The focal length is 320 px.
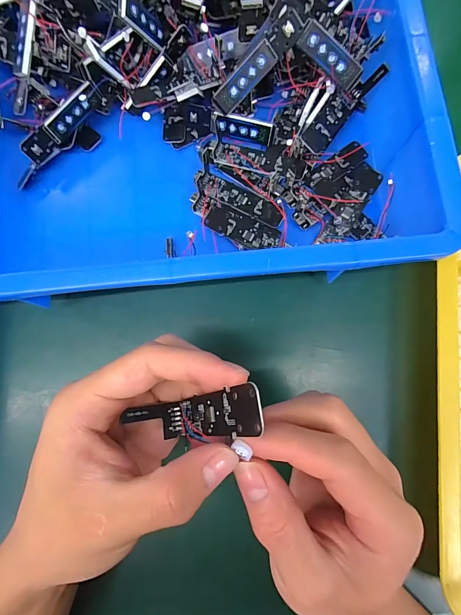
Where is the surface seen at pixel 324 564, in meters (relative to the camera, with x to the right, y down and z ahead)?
(0.038, 0.103, 0.130)

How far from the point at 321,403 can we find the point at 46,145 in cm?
28.7

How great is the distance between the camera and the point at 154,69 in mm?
264

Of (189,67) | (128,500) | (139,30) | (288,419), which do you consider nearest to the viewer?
(128,500)

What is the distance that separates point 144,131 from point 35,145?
8.7cm

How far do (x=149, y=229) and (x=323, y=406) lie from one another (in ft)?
0.654

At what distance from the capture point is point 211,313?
0.262m

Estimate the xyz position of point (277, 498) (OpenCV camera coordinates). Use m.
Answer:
(0.019, 0.076, 0.129)

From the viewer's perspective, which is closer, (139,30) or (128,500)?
(128,500)

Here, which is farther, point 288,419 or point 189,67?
point 189,67

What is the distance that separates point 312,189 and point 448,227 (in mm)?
107

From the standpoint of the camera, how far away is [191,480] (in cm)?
12.2

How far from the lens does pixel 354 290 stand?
0.865ft

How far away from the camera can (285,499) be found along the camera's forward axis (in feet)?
0.428

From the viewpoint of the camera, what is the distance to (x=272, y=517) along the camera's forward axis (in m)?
0.128

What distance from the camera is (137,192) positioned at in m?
0.278

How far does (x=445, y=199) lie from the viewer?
0.197m

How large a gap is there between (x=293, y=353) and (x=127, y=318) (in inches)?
5.49

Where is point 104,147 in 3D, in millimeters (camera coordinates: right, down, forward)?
(-111, -140, 284)

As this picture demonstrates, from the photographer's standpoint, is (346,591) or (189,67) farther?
(189,67)

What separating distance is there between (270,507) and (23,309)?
0.801 feet

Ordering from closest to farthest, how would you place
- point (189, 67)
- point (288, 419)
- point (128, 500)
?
point (128, 500) → point (288, 419) → point (189, 67)

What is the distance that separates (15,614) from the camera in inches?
5.95
